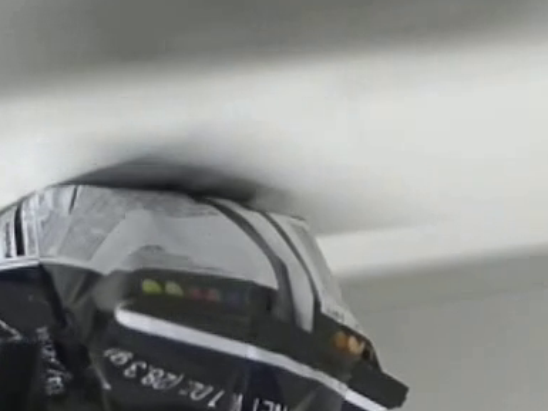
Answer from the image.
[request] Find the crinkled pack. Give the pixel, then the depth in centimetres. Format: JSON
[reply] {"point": [207, 324], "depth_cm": 26.5}
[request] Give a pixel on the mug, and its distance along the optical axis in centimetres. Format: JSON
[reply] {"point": null, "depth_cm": null}
